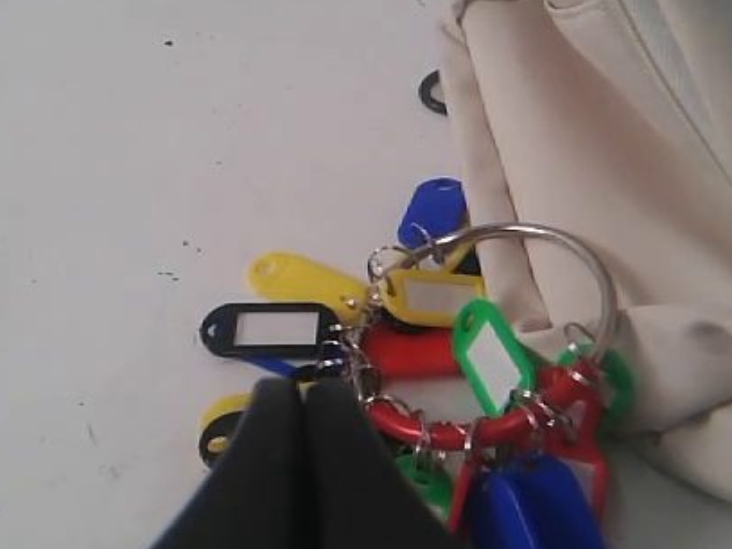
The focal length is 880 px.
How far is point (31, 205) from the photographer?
1.151 ft

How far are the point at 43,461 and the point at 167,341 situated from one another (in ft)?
0.182

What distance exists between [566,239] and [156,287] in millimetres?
143

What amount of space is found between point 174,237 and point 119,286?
30 millimetres

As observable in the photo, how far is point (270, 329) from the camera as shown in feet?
0.982

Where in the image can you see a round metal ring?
(566, 257)

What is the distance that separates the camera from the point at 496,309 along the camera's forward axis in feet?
0.926

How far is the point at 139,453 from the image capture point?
27.1cm

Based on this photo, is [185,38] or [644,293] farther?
[185,38]

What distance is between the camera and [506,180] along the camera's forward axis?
12.75 inches

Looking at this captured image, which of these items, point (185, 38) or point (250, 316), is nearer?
point (250, 316)

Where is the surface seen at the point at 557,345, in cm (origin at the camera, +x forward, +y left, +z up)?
(26.2, -5.4, -2.0)

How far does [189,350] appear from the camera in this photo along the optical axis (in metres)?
0.298

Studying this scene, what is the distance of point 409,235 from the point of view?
1.071 feet

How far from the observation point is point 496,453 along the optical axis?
0.246 metres

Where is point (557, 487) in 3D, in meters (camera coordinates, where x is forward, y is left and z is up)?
(0.242, -0.049, -0.055)

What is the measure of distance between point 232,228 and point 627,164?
14.4 centimetres
